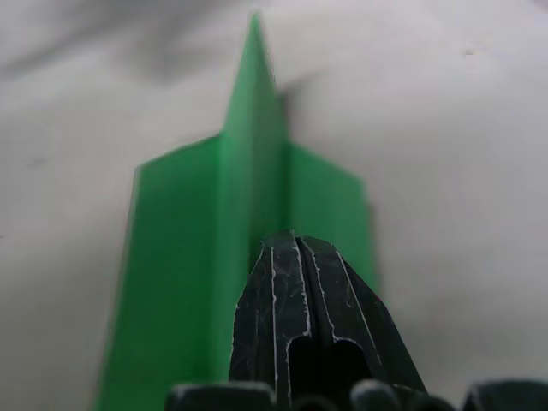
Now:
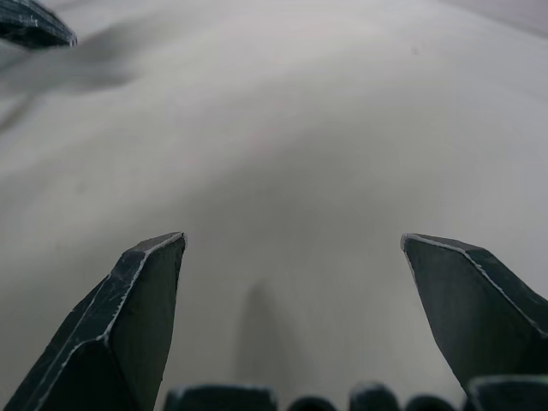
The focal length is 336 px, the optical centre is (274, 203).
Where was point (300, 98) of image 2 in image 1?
[332, 99]
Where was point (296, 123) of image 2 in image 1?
[324, 133]
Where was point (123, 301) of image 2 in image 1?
on the gripper
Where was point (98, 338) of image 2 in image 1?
on the gripper
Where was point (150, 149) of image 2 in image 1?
[140, 129]
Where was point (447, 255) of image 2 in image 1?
on the gripper
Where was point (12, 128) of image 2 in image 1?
out of view
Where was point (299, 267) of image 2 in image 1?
hidden
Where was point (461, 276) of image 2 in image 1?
on the gripper
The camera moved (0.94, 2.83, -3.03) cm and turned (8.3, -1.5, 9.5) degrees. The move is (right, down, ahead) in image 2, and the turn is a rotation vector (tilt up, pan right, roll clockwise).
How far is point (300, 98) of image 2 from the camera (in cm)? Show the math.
Same point in image 1: (332, 99)
Lens distortion: small
Corrected for the turn = (332, 99) rotated by (-8.3, 1.5, -9.5) degrees = (325, 141)
Parallax in y = 141 - 98 = 43 px
Pixels from centre = 141 - 203 = -62 px
Depth = (focal length × move down - pixels from centre × move ahead) / parallax = (336 × 2.83 - (-62) × (-3.03)) / 43 = (950.88 - 187.86) / 43 = 763.02 / 43 = 17.7 cm
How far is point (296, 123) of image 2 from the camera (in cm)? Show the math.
Same point in image 1: (324, 133)
Lens distortion: small
Corrected for the turn = (324, 133) rotated by (-8.3, 1.5, -9.5) degrees = (324, 174)
Parallax in y = 174 - 123 = 51 px
Pixels from centre = 174 - 203 = -29 px
Depth = (focal length × move down - pixels from centre × move ahead) / parallax = (336 × 2.83 - (-29) × (-3.03)) / 51 = (950.88 - 87.87) / 51 = 863.01 / 51 = 16.9 cm
